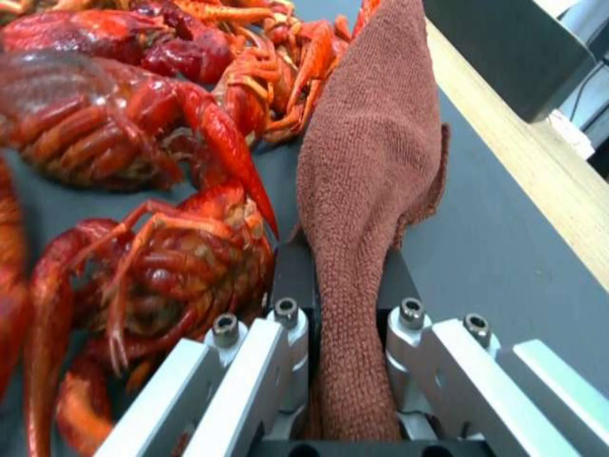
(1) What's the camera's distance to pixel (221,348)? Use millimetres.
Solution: 84 millimeters
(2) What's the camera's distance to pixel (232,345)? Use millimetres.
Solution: 85 millimeters
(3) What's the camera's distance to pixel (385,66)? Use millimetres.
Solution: 134 millimeters
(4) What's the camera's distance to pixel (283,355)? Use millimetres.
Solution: 78 millimeters
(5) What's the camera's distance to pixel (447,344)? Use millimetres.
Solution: 70 millimeters
